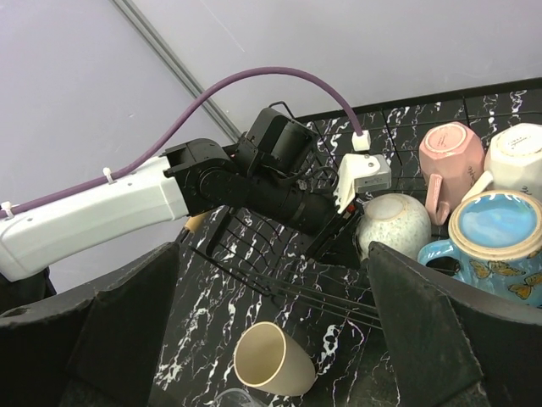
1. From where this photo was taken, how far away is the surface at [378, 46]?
638 millimetres.
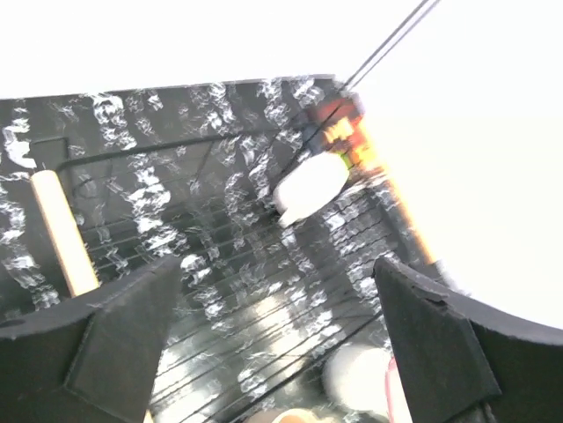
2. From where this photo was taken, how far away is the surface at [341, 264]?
694 millimetres.
